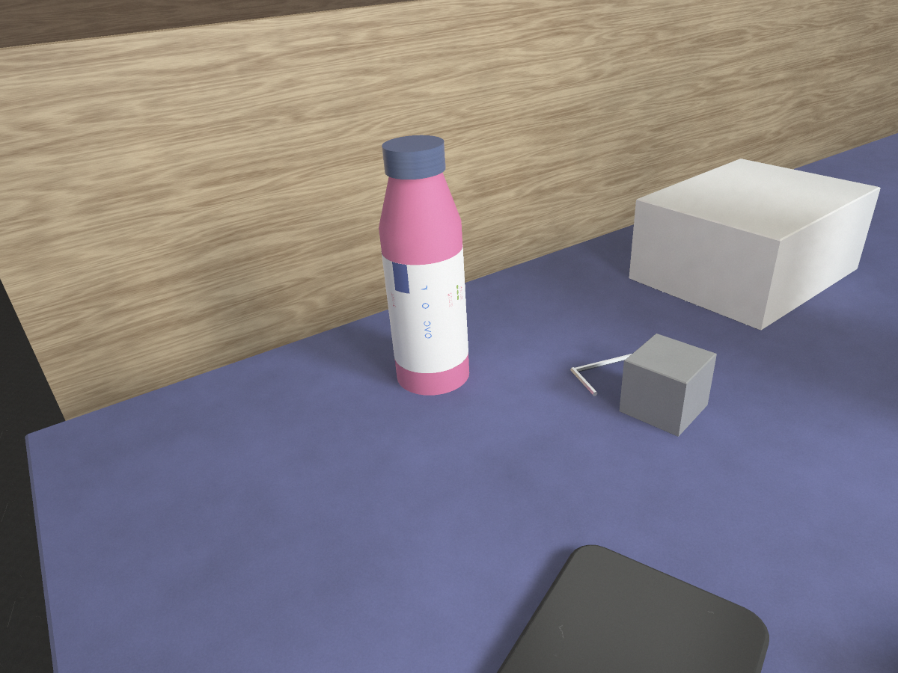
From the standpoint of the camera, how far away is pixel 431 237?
1.045ft

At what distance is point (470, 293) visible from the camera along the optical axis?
18.44 inches

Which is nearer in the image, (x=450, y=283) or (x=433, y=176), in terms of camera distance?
(x=433, y=176)

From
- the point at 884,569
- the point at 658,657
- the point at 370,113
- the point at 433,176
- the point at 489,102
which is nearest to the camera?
the point at 658,657

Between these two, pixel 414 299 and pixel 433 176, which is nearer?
pixel 433 176

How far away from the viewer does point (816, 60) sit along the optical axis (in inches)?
44.72

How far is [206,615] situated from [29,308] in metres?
0.503

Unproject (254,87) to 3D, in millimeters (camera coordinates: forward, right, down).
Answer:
(655, -194, -249)

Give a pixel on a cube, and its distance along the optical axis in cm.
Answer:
(667, 383), 31.5 cm

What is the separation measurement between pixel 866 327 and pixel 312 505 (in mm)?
342

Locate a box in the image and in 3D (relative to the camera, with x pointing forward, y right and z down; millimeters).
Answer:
[750, 238], at (385, 177, -57)

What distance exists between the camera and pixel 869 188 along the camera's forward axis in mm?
432

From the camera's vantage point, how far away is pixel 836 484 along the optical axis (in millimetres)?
291

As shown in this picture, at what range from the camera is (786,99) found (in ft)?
3.728

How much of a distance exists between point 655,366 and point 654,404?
2.0 cm

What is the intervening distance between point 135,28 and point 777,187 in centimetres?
270.2

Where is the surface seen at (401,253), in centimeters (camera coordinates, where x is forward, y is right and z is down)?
(32.4, -2.3, -4.1)

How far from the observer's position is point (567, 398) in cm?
35.6

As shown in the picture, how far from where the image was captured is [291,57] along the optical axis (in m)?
0.662
